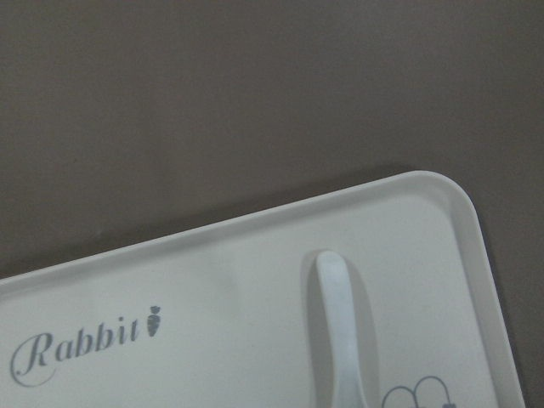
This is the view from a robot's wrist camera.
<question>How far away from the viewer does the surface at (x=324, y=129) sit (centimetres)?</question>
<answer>24.0cm.</answer>
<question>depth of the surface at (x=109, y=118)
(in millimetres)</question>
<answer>229mm.</answer>
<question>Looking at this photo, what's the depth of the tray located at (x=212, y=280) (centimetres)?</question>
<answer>23.0cm.</answer>
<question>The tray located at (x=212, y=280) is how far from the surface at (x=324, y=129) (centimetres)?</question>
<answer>11.2cm.</answer>
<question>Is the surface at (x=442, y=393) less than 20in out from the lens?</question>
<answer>Yes.</answer>
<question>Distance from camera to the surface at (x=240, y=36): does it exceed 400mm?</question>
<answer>No.</answer>
